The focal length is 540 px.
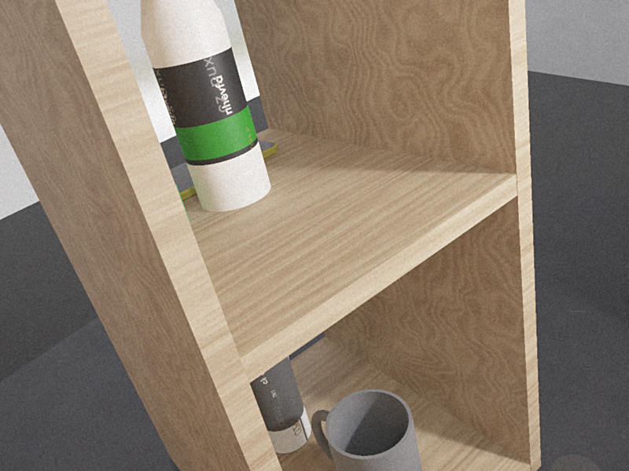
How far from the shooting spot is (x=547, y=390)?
60.3 cm

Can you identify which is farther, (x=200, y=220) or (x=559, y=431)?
(x=559, y=431)

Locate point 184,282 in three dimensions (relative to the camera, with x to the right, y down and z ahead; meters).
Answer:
(-0.056, 0.021, 0.233)

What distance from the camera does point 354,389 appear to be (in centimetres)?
64.7

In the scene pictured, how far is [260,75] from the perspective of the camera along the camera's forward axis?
569 mm

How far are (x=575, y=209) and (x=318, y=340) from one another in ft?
1.660

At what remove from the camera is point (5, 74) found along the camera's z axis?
319mm

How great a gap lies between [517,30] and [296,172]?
209mm

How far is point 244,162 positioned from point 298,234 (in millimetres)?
86

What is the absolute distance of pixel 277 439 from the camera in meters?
0.571

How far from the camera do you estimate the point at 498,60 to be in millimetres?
342

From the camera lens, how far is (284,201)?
0.418m

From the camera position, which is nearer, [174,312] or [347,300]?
[174,312]

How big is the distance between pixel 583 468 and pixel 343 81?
34.2cm

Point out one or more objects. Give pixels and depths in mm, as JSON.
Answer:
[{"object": "mug", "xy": [369, 433], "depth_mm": 522}]

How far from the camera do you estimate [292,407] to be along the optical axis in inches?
22.05

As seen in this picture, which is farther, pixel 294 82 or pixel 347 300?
pixel 294 82

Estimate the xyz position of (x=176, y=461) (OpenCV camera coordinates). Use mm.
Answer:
(-154, 252, 600)
